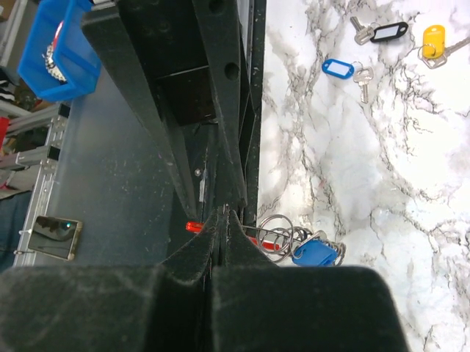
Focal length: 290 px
1. Sorting the yellow-tag key at pixel (435, 33) and the blue-tag key at pixel (316, 253) by pixel x in ascending order, which comes first, the yellow-tag key at pixel (435, 33) or the blue-tag key at pixel (316, 253)?
the blue-tag key
2. If a tool must reach the blue-tag key at pixel (316, 253) from the side facing the black-tag key at pixel (389, 32), is that left or right, from the camera's view?
right
